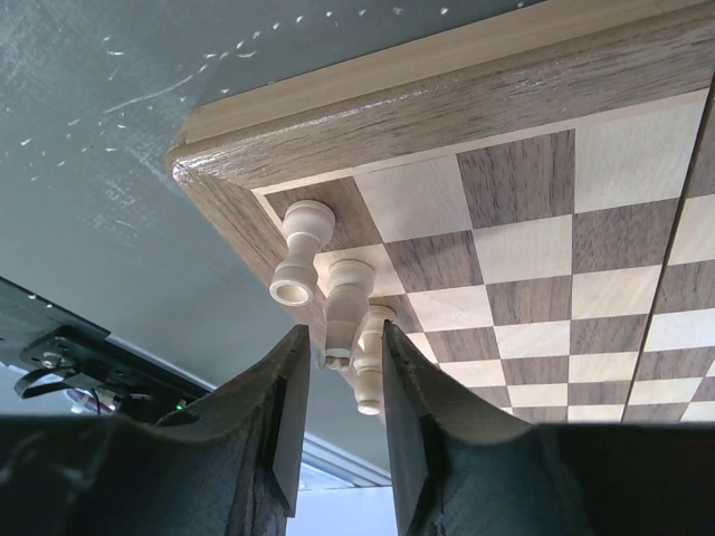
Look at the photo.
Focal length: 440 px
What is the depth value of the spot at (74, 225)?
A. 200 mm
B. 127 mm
A. 200 mm
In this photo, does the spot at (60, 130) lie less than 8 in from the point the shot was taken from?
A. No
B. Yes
B. Yes
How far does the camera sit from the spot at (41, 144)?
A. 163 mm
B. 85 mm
A. 163 mm
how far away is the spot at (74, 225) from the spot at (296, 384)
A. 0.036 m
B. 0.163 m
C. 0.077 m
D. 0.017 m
B. 0.163 m
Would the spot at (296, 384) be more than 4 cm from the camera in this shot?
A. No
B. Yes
B. Yes
